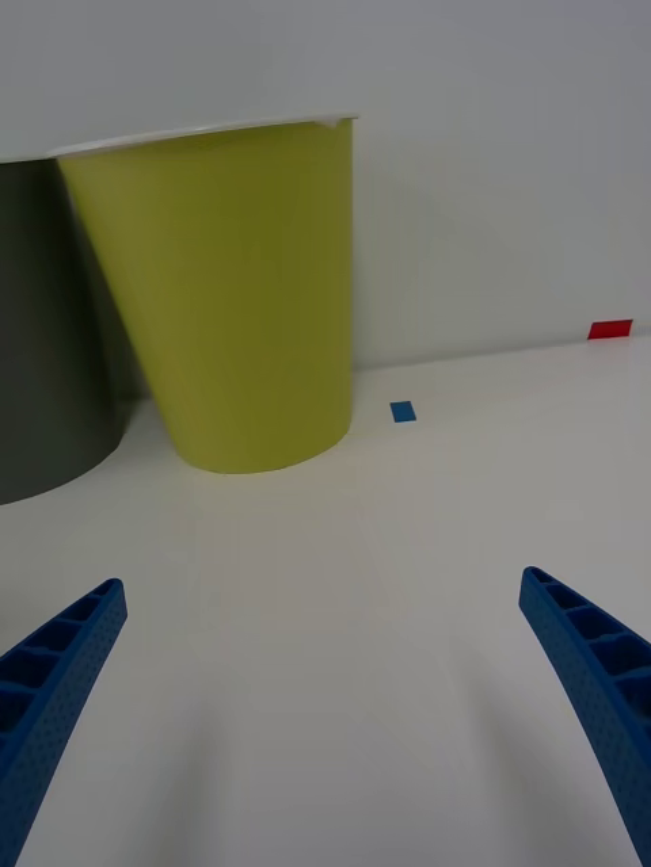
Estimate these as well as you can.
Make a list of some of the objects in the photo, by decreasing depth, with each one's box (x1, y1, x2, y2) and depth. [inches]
blue square sticker: [391, 401, 416, 423], 18.3 in
dark gray cup: [0, 160, 121, 504], 15.7 in
yellow cup: [58, 119, 351, 473], 12.4 in

